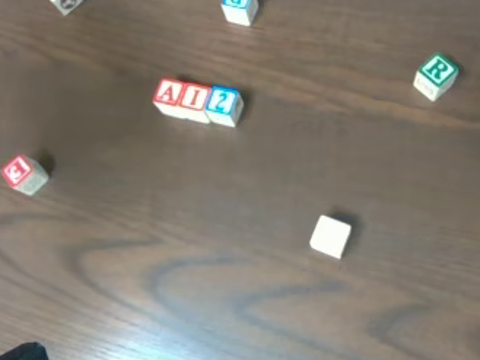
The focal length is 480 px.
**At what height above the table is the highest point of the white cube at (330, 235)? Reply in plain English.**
The top of the white cube at (330, 235) is 3.0 cm above the table.

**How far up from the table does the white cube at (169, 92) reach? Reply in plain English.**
As it sits, the white cube at (169, 92) is 3.0 cm tall.

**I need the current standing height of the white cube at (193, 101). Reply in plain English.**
The white cube at (193, 101) stands 3.1 cm high.

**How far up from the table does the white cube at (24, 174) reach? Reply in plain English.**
As it sits, the white cube at (24, 174) is 3.2 cm tall.

